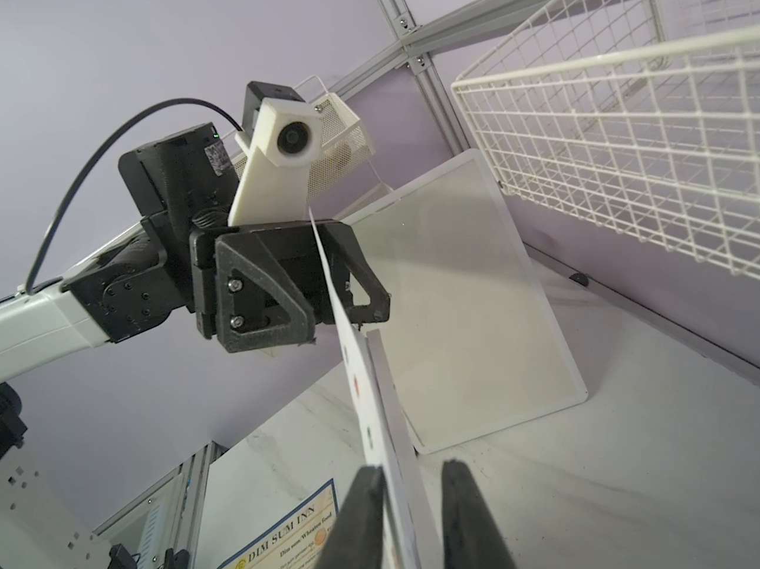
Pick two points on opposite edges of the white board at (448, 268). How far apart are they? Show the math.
True size ≈ 30.7 cm
Edge pixels: (417, 179), (504, 428)
Size in pixels = sqrt((504 - 417)^2 + (428 - 179)^2) = 264 px
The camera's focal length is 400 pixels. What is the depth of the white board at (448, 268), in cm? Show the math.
Distance = focal length * true size / size in pixels = 400 * 30.7 / 264 = 46.5 cm
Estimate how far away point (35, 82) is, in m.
0.556
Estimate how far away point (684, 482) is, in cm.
36.6
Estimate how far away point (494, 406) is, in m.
0.494
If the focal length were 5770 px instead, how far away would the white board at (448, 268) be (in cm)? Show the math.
Distance = focal length * true size / size in pixels = 5770 * 30.7 / 264 = 671.0 cm
